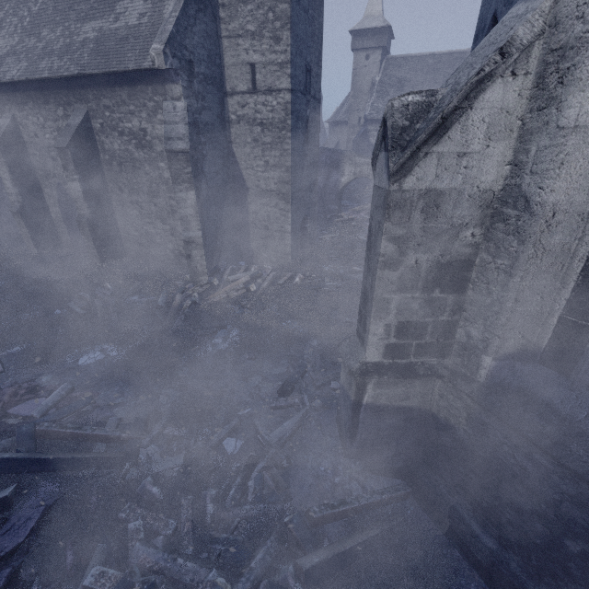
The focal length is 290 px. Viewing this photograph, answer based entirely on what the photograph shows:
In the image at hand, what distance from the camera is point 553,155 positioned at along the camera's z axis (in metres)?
2.48

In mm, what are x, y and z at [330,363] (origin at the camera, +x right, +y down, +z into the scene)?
(920, 1759, 7457)

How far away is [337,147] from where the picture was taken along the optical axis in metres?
40.8

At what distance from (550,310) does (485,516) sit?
2.91 meters

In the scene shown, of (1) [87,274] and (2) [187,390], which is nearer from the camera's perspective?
(2) [187,390]

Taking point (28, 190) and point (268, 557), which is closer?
point (268, 557)

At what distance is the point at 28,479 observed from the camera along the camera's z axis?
462 centimetres

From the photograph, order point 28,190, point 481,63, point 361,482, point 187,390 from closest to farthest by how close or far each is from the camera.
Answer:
point 481,63 < point 361,482 < point 187,390 < point 28,190

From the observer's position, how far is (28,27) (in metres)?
11.1

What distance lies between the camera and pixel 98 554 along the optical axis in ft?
12.5

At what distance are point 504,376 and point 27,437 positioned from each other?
7.32 meters

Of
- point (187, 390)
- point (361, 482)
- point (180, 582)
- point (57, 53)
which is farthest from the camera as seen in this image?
point (57, 53)

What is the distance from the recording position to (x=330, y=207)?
20000mm

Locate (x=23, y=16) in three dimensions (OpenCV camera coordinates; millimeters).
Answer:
(-10354, -10635, 11250)

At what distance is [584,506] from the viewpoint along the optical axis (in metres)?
2.79

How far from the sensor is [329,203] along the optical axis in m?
20.0

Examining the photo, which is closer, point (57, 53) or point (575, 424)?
point (575, 424)

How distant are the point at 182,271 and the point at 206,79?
6.75 m

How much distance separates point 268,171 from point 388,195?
31.2 feet

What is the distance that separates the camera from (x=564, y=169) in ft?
8.10

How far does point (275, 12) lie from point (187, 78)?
11.3ft

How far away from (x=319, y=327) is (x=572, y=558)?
6.26m

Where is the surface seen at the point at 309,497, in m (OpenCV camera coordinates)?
(0.23, 3.04, 4.41)
